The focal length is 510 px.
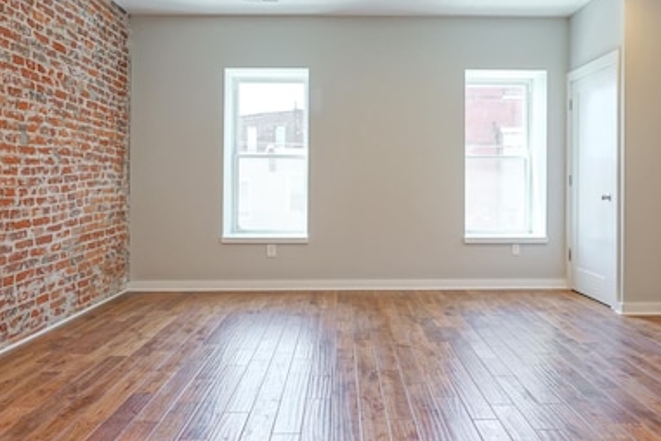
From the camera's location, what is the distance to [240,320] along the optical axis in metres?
3.99

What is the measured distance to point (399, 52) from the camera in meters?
4.88

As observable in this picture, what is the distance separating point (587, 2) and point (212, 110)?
365cm

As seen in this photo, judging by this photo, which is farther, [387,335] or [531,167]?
[531,167]

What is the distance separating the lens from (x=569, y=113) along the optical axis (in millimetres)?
4821

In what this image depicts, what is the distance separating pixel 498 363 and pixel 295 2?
344 cm

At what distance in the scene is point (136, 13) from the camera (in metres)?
4.87

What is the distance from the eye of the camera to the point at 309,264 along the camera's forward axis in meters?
5.06

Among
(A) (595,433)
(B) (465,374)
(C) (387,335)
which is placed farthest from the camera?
(C) (387,335)

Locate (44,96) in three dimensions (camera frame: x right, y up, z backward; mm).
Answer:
(-1994, 878, -3599)

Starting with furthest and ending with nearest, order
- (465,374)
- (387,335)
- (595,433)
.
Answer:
1. (387,335)
2. (465,374)
3. (595,433)

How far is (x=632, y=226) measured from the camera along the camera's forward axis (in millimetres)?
4010

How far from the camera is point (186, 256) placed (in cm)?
508

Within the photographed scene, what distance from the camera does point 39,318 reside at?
363 cm

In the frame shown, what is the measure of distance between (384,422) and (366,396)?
0.93 feet

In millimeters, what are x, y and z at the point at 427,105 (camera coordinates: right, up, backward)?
(965, 1145, -4908)

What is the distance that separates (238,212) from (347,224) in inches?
44.7

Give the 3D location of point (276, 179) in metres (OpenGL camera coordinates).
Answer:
(-0.54, 0.43, -5.19)

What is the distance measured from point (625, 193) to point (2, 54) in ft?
14.9

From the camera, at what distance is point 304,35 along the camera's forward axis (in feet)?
16.1

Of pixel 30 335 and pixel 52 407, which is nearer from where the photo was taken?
pixel 52 407

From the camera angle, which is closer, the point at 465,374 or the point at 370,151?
the point at 465,374

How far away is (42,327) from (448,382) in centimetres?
278
